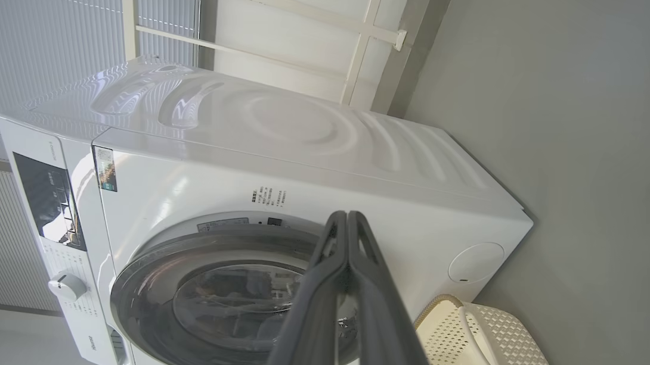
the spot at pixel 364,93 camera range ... 120.5 centimetres.
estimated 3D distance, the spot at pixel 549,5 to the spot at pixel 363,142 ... 45.1 centimetres.
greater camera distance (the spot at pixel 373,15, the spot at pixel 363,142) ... The spot at pixel 373,15.
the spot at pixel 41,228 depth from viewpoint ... 43.4 centimetres.
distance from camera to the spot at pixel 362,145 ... 54.3 centimetres.
